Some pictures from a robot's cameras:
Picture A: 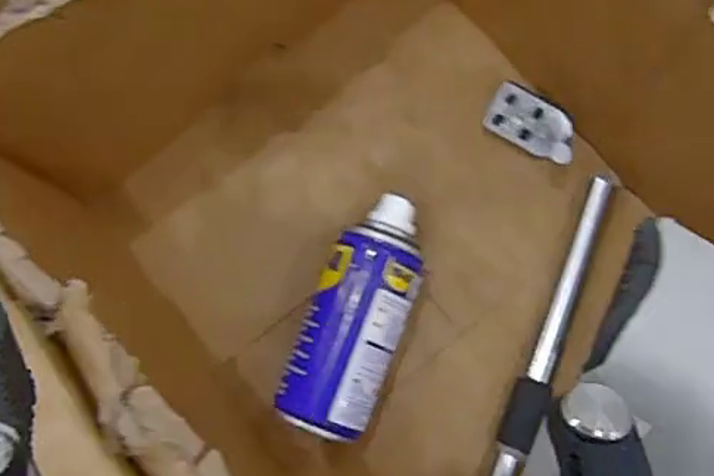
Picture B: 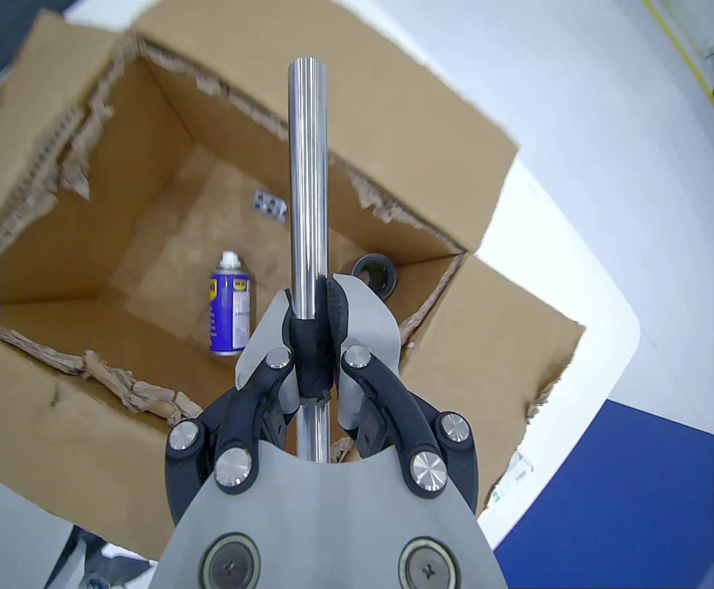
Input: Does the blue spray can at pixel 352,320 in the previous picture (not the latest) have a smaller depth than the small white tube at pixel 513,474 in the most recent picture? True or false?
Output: True.
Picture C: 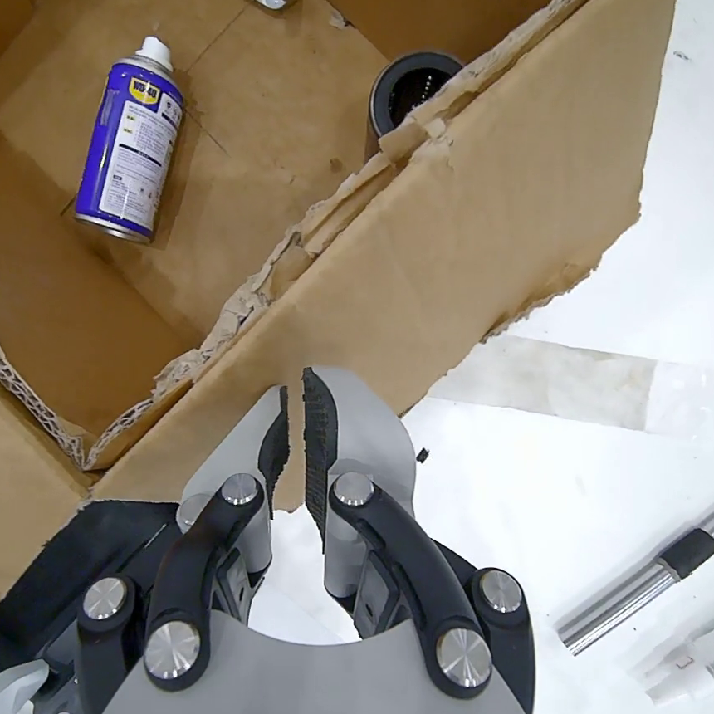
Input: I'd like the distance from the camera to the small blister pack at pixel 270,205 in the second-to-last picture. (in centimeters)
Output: Roughly 32.9 centimetres.
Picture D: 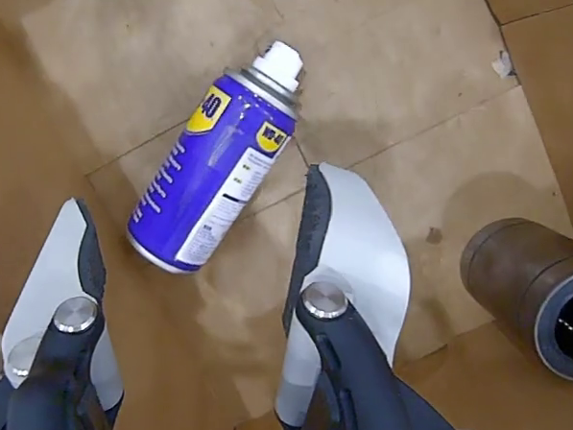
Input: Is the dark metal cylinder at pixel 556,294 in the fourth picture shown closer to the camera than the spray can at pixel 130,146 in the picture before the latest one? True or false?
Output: True.
